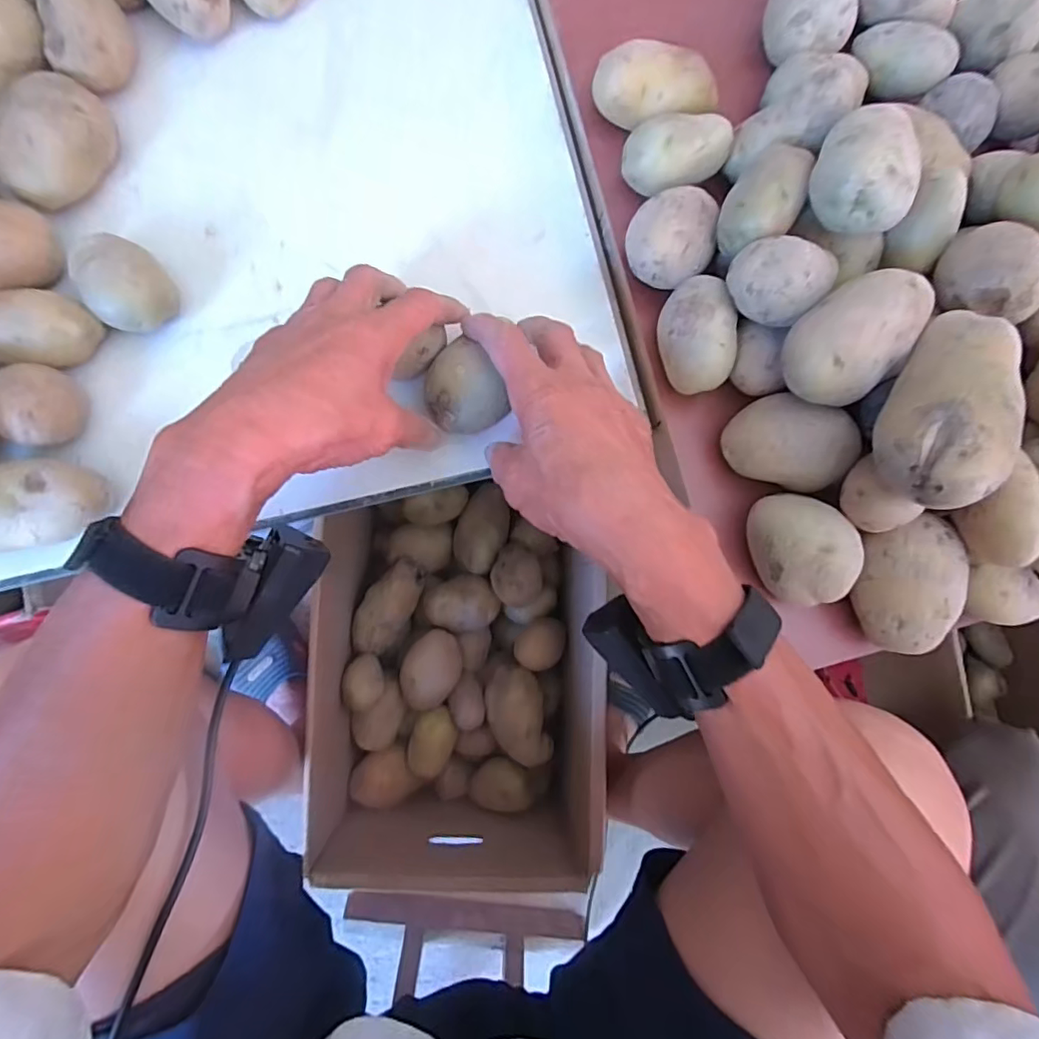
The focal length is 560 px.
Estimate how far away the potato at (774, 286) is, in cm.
34.4
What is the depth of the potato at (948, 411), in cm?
30.0
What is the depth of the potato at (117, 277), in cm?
36.6
